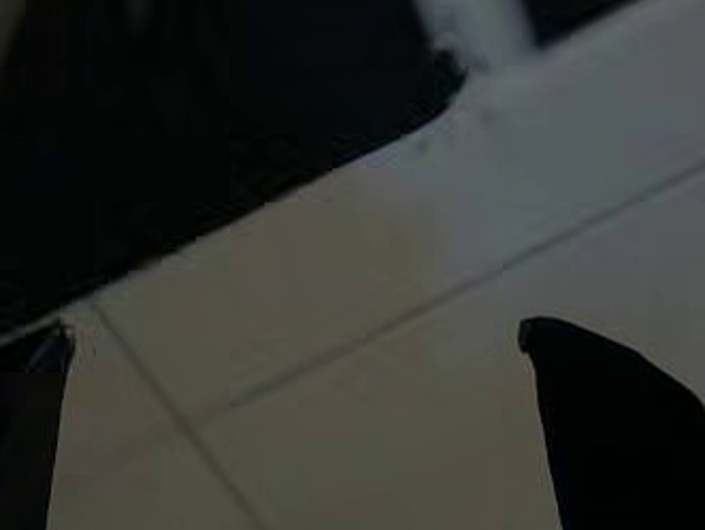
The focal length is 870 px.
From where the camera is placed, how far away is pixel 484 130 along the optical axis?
0.722m

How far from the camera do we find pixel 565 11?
0.670 metres

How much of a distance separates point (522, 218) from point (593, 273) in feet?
0.395

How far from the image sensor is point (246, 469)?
2.929ft

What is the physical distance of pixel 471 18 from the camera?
0.645 meters

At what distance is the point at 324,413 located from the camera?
0.883m

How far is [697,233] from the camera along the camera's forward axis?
90.3 centimetres

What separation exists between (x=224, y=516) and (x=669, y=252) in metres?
0.526

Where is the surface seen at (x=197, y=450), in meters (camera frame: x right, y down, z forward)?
(-0.155, 0.184, 0.856)

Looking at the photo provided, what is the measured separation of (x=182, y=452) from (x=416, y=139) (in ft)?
1.277

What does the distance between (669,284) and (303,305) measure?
1.282ft

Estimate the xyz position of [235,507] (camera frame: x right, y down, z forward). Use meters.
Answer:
(-0.125, 0.256, 0.918)

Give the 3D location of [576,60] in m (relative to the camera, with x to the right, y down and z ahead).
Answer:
(0.174, -0.162, 0.708)

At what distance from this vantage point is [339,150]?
0.687 m

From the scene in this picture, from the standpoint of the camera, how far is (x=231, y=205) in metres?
0.687

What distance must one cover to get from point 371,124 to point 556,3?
0.163 m

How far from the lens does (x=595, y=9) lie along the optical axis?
0.680 m
